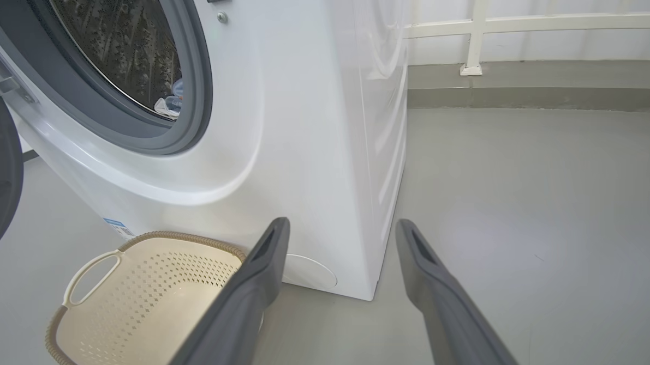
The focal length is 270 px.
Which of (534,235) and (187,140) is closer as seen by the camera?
(187,140)

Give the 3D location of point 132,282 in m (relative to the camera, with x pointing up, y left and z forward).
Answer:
(-0.180, 0.344, 0.482)

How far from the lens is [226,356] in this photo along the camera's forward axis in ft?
0.174

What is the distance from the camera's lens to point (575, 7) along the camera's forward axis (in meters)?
0.693

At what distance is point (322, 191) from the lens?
278 millimetres

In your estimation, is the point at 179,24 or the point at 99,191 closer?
the point at 179,24

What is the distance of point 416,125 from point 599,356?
644 mm

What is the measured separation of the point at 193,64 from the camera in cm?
24.4

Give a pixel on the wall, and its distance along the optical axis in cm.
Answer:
(585, 47), 78.6 cm

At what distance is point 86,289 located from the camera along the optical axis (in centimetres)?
42.8

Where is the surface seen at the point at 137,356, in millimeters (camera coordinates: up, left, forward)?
(-294, 317, 447)

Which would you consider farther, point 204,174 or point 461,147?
point 461,147

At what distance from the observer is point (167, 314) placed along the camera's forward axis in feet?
1.641

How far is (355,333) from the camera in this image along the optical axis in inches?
16.09

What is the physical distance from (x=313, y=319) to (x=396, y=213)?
270 mm

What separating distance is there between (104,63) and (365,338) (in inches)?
22.74

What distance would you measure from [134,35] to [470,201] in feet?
2.253

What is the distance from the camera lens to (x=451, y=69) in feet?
2.963
